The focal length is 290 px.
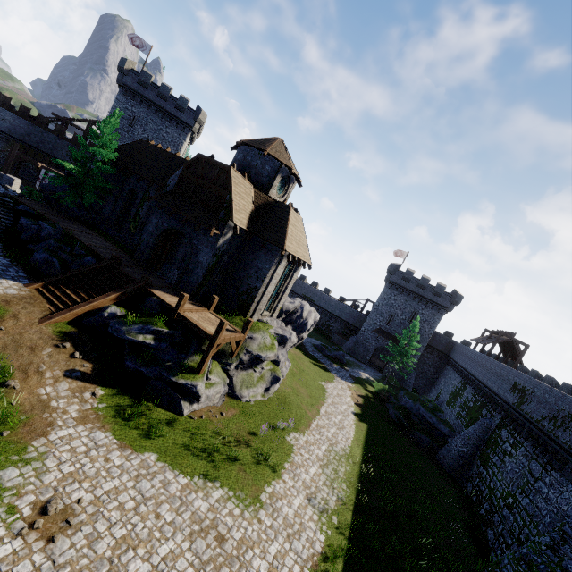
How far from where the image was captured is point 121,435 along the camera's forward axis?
38.3ft

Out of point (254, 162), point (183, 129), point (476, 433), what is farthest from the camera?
point (183, 129)

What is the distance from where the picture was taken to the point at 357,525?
527 inches

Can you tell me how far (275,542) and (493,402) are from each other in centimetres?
2380

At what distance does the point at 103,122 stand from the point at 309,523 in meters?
30.4

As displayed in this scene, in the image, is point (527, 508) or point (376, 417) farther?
point (376, 417)

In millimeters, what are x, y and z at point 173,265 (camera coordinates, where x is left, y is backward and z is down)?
(9425, -24031, -1690)

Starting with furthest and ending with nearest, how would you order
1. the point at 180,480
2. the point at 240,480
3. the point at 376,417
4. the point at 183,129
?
1. the point at 183,129
2. the point at 376,417
3. the point at 240,480
4. the point at 180,480

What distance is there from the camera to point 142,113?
39719 millimetres

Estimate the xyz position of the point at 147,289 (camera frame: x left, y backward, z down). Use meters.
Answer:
(8.18, -16.94, 0.19)

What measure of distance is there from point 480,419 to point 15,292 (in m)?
34.1

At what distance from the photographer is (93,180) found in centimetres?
2478

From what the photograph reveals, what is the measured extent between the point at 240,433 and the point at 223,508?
4.58 meters

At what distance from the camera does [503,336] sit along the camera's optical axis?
3519cm

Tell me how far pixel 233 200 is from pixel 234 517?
53.9ft

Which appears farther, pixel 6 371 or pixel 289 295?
pixel 289 295

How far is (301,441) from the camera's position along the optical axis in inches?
693

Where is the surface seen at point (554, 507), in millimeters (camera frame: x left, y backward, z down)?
(-13470, -14344, 11094)

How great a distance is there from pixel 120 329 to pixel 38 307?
3919 millimetres

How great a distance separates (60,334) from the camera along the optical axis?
13.4 meters

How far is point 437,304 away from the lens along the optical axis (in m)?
45.1

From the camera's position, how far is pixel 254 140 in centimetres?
2280

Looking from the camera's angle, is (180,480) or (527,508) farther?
(527,508)
